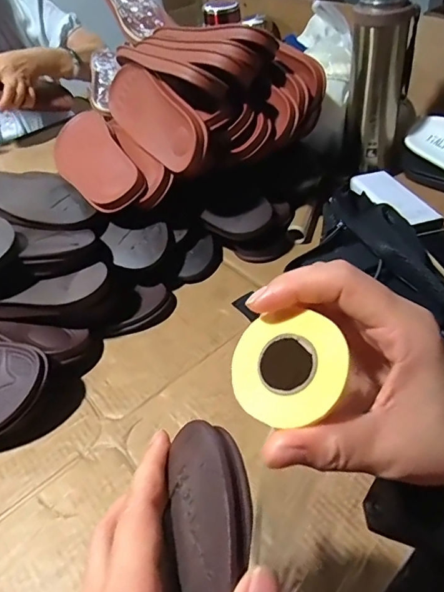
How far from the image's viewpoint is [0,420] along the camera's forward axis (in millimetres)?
443

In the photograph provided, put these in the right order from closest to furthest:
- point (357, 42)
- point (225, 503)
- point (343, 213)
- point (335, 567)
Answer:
point (225, 503) → point (335, 567) → point (343, 213) → point (357, 42)

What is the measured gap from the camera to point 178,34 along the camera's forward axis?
1.814 ft

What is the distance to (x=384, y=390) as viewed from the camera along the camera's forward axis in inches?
7.81

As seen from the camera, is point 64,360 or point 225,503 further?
point 64,360

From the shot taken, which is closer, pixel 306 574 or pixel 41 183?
pixel 306 574

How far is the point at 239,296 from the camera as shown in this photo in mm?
557

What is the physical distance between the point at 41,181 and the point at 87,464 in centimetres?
40.2

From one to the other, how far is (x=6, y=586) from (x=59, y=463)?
94mm

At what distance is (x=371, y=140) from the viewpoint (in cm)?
65.6

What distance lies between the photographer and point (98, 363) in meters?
0.52

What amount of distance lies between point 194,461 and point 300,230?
0.44 m

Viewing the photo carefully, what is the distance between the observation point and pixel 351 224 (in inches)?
19.49

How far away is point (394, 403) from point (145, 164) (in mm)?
468

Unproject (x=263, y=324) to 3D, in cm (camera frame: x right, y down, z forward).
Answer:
(2.0, 1.3, 21.2)

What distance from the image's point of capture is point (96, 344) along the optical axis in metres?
0.54

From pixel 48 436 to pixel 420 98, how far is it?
0.77 metres

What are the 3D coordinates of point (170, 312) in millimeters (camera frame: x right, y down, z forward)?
(-64, 19, 557)

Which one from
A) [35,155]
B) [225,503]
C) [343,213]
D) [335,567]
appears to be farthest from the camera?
[35,155]

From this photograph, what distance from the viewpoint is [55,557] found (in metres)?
0.39

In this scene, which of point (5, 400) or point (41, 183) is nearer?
point (5, 400)

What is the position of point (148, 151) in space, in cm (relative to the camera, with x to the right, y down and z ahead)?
(-9.4, -18.6, 55.1)

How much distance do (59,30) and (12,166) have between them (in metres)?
0.38
